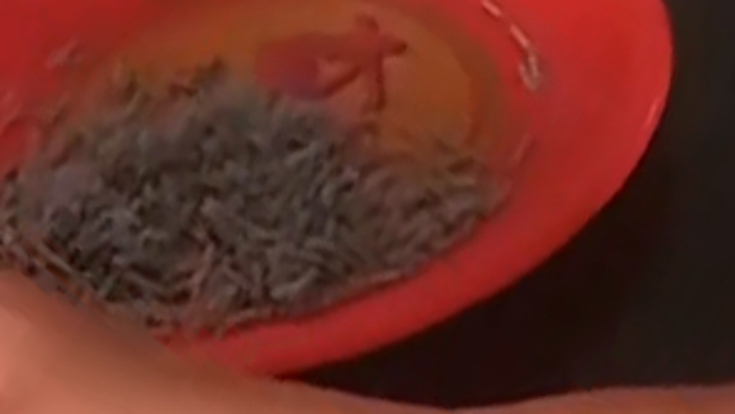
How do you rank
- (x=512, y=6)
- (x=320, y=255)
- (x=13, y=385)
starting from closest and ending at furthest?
1. (x=13, y=385)
2. (x=320, y=255)
3. (x=512, y=6)

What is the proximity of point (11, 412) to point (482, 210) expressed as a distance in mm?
199

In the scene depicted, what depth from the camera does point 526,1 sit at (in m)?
0.476

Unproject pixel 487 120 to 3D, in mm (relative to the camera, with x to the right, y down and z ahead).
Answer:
(34, -25, 444)

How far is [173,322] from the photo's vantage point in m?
0.403

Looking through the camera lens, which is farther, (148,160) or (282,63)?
(282,63)

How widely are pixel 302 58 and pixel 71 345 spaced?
243 mm

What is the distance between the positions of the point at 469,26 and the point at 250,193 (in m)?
0.100

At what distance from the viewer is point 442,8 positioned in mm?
487

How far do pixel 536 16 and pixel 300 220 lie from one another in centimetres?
10.9

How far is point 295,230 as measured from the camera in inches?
16.23

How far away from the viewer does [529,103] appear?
17.48 inches

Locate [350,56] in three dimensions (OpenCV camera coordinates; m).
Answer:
(-0.005, -0.046, 0.473)

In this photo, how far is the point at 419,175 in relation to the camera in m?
0.428

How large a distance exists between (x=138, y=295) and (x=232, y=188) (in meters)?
0.039

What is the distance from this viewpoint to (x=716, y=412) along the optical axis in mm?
280

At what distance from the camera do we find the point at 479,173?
427 mm

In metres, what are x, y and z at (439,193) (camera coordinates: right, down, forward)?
(0.020, -0.004, 0.422)

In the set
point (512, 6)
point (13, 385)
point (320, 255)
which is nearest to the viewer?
point (13, 385)

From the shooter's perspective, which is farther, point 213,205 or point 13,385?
point 213,205

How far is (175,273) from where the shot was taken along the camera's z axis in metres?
0.417

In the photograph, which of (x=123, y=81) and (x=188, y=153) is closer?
(x=188, y=153)

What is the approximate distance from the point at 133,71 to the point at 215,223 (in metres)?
0.089
